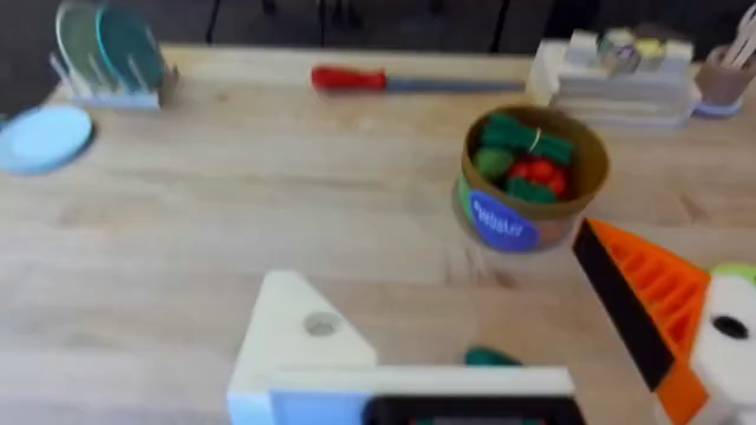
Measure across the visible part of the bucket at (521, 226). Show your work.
Real size ≈ 15.4 cm
Edges: (480, 236), (566, 115)
Size in the image = √((566 - 480)² + (236 - 115)²) = 148 px
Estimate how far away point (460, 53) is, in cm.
214.2
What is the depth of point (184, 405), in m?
0.373
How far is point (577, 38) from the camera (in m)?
0.562
